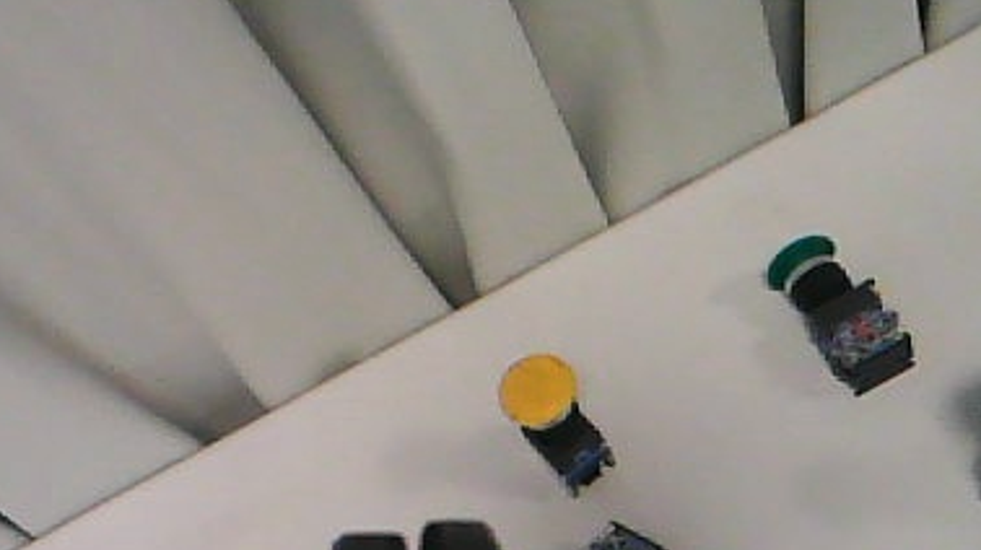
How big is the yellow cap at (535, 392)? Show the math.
True span ≈ 3.6 cm
Edge pixels: (511, 417), (564, 364)
Apparent span = √((564 − 511)² + (417 − 364)²) = 75 px
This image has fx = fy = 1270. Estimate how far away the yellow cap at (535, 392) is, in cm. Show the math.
Depth = focal length × true span / apparent span = 1270 × 3.6 / 75 = 61.0 cm
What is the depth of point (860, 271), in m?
0.672
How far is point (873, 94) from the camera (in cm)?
73.5
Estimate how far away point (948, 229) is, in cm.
66.7
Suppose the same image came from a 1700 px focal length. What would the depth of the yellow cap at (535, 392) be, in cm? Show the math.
Depth = focal length × true span / apparent span = 1700 × 3.6 / 75 = 81.6 cm
